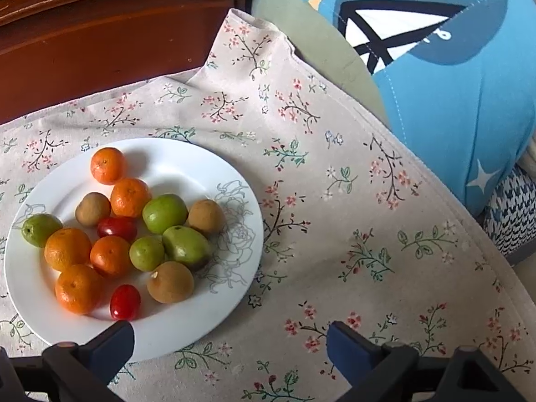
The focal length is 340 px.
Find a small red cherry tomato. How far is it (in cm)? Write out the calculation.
Position in the image: (126, 298)
Endpoints: (110, 301), (141, 302)
Span in the image = √((141 - 110)² + (302 - 301)²) = 31 px
Real span ≈ 2.0 cm
Distance = focal length × real span / span in the image = 340 × 2.0 / 31 = 21.9 cm
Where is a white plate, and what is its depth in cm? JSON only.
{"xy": [182, 169], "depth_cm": 28.9}
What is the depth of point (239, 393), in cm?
19.5
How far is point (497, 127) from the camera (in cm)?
13.9
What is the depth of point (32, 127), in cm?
32.3
